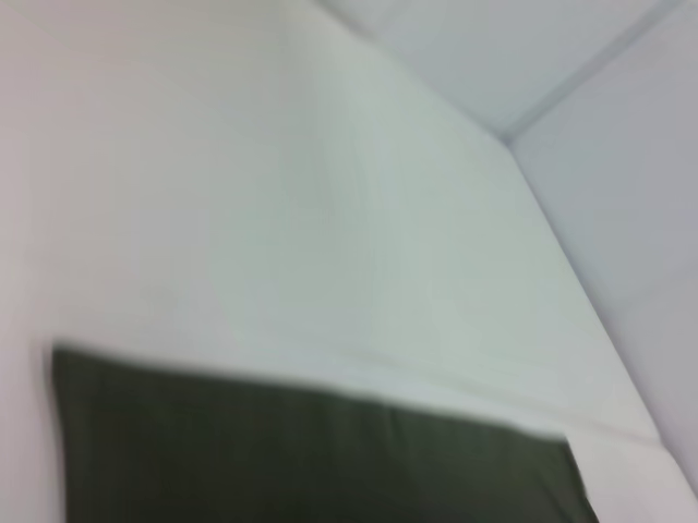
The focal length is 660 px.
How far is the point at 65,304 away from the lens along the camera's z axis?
1.123ft

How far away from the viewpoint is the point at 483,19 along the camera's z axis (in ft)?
3.290

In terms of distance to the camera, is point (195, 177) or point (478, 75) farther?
point (478, 75)

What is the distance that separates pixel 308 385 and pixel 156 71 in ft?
0.909

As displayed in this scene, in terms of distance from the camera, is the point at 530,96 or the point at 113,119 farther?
the point at 530,96

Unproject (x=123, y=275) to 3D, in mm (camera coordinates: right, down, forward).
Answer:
(-124, 6, 381)

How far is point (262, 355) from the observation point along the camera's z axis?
42.3 centimetres

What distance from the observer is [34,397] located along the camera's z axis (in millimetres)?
303

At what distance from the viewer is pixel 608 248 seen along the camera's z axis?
1040 millimetres

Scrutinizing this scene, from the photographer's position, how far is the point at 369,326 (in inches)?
21.09

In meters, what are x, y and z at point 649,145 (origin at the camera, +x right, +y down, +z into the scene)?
(0.474, -0.185, 1.033)

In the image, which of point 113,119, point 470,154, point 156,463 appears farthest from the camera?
point 470,154

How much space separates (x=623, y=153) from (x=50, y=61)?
88.8cm

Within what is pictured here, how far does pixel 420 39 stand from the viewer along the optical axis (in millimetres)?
1003

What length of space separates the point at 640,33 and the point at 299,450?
980 mm

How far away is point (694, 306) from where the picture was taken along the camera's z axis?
93.3 centimetres

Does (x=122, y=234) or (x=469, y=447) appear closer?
(x=122, y=234)

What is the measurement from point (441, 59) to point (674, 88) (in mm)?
357

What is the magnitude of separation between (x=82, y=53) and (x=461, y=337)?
1.338 feet

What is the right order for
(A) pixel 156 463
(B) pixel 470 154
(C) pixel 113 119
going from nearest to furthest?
(A) pixel 156 463 → (C) pixel 113 119 → (B) pixel 470 154

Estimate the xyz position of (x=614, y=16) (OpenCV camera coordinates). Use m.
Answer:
(0.432, -0.394, 1.062)

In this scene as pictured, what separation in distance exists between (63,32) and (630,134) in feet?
2.880

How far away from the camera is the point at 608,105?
109.5 cm
